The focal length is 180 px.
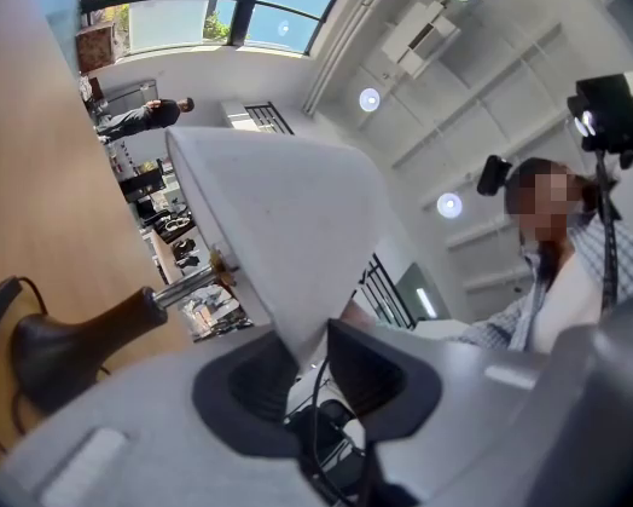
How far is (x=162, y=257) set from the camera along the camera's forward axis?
184.8 centimetres

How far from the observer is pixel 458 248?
4162 millimetres

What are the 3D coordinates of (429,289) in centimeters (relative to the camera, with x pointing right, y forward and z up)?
(264.3, 393.3, -89.1)

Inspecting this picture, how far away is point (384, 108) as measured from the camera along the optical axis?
3649 mm

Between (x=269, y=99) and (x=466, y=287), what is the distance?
6.744 metres

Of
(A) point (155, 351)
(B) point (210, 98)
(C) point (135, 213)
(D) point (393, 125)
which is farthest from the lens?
(D) point (393, 125)

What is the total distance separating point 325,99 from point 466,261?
5.673 m

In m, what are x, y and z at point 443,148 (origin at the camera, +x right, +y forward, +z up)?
(3.046, 3.379, 2.376)

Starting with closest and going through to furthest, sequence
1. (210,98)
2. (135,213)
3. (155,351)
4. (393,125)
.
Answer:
1. (155,351)
2. (210,98)
3. (135,213)
4. (393,125)

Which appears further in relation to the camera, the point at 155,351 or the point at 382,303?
the point at 382,303

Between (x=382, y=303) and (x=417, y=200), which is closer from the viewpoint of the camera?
(x=382, y=303)

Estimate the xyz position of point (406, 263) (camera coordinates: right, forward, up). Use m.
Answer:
(2.000, 3.866, -0.241)

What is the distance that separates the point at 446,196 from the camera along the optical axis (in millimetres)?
3065

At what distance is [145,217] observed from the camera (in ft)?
10.794

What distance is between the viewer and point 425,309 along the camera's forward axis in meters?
3.909

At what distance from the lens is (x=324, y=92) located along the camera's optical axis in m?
3.504

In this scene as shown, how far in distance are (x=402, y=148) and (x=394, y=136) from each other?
0.388m

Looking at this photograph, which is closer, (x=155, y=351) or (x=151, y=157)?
(x=155, y=351)

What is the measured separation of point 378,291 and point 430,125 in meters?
3.887

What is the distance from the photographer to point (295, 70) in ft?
8.999

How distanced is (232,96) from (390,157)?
4119mm

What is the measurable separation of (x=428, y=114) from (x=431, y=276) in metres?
3.723

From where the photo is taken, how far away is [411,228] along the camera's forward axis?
3.953 meters
